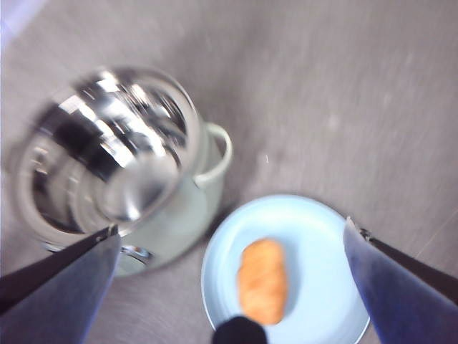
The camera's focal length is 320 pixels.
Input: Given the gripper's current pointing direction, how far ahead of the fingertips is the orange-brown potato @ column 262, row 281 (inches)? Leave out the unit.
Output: 6.6
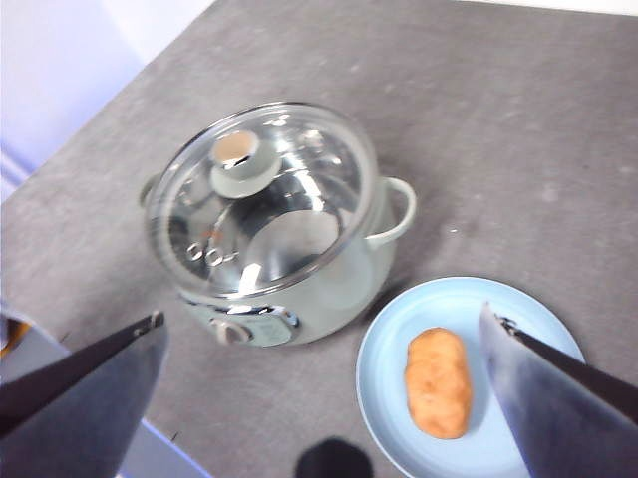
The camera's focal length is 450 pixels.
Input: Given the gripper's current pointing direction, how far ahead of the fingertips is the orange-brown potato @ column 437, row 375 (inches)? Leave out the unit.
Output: 7.9
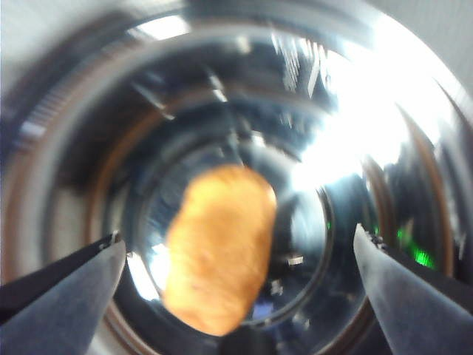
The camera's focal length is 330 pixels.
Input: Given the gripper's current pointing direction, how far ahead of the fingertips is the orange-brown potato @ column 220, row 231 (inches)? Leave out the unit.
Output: 0.8
